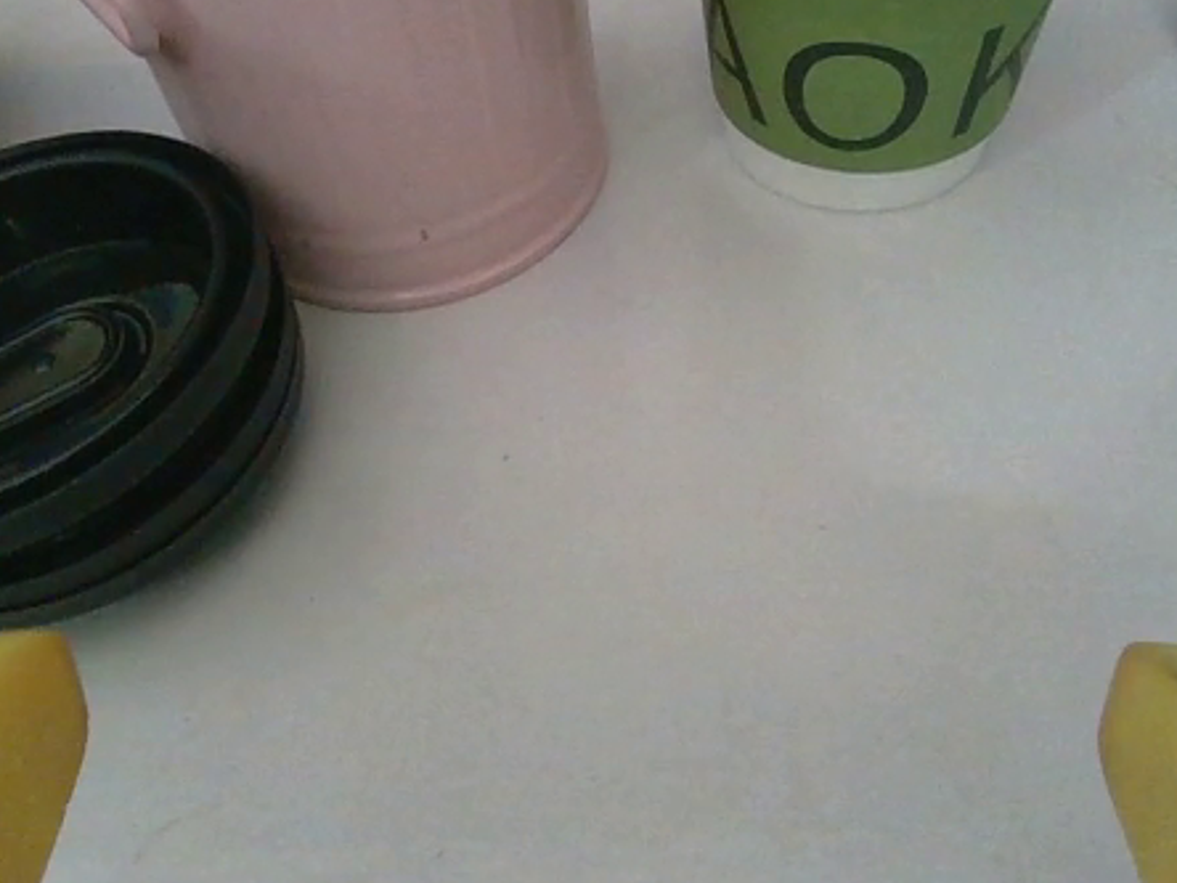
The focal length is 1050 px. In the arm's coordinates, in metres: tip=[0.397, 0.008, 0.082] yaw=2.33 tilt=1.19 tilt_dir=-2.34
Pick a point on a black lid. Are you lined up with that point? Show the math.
Black lid: at (22, 383)
Spot straight below the gripper: (635, 881)
Error right in the image ≈ -0.106 m
Error up in the image ≈ 0.074 m
Image right, in the arm's axes = (cos(yaw), sin(yaw)) = (cos(2.33), sin(2.33)) = (-0.688, 0.725)
Image up, in the arm's axes = (-sin(yaw), cos(yaw)) = (-0.725, -0.688)
Move = error right × image right + error up × image up = -0.106 × (-0.688, 0.725) + 0.074 × (-0.725, -0.688) = (0.019, -0.128) m
Goal = tip + move = (0.397, 0.008) + (0.019, -0.128) = (0.416, -0.120) m
Length of the move = √(0.019² + (-0.128)²) = 0.129 m
Lined up (within 0.02 m)? 0.129 ≥ 0.02, so no
